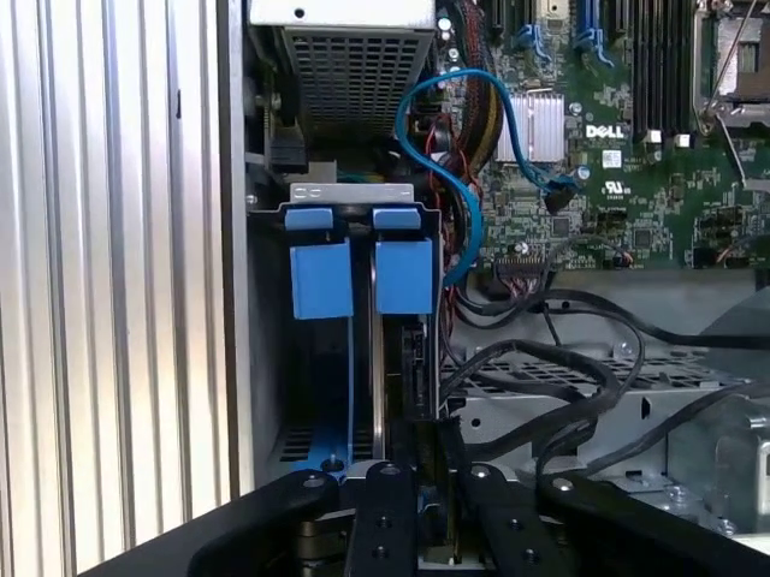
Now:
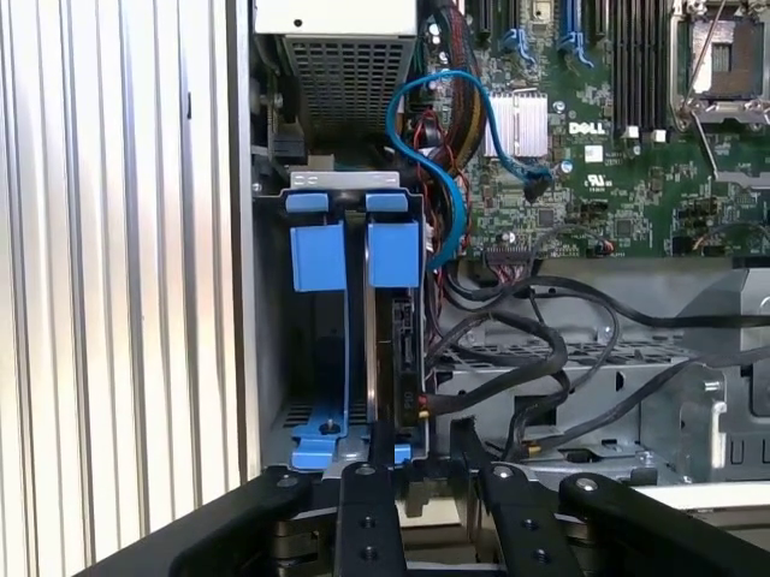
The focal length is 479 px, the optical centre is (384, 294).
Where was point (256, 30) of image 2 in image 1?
[252, 21]
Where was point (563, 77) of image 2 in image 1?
[580, 77]
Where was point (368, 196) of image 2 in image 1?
[376, 211]
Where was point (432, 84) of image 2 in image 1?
[441, 83]
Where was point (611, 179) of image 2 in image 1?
[630, 186]
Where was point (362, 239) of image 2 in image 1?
[368, 257]
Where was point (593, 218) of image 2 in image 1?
[611, 227]
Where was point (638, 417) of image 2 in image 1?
[665, 446]
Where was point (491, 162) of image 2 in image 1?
[503, 168]
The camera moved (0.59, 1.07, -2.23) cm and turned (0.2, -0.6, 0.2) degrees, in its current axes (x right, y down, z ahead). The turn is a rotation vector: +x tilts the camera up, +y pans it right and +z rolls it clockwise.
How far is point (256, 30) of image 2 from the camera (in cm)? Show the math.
Match in image 1: (252, 21)
Lens distortion: small
Corrected for the turn = (252, 21) rotated by (-0.2, 0.6, -0.2) degrees = (257, 24)
Parallax in y = 24 - 30 = -6 px, too small to triangulate
Depth by eye: about 17.8 cm
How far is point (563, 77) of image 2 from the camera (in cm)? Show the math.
Match in image 1: (580, 77)
Lens distortion: small
Corrected for the turn = (580, 77) rotated by (-0.2, 0.6, -0.2) degrees = (585, 77)
Parallax in x = 585 - 563 = 22 px
Pixels from centre = 585 - 384 = 201 px
Depth = (focal length * move right - pixels from centre * move ahead) / parallax = (479 * 0.59 - 201 * (-2.23)) / 22 = (282.61 - (-448.23)) / 22 = 730.84 / 22 = 33.2 cm
